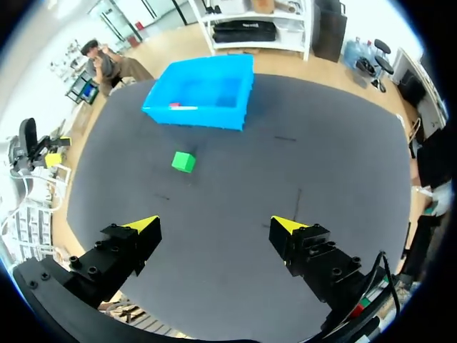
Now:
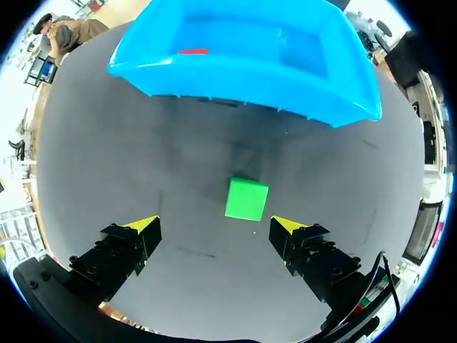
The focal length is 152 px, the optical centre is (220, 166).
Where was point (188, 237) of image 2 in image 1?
[161, 186]
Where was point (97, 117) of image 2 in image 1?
[135, 131]
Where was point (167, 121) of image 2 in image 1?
[165, 134]
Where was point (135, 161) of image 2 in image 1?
[148, 151]
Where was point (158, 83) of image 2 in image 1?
[161, 117]
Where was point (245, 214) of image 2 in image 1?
[180, 165]
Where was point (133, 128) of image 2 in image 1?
[151, 137]
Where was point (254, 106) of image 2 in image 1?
[198, 126]
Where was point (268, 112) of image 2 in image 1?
[204, 128]
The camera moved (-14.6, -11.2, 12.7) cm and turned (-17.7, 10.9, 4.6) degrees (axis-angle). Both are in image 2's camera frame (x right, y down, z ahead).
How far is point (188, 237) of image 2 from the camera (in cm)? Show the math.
Same point in image 1: (161, 186)
Lens distortion: too large to triangulate
Depth by eye: about 14.7 cm
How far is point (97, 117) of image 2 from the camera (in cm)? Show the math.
Same point in image 1: (135, 131)
Lens distortion: too large to triangulate
Depth by eye: about 15.7 cm
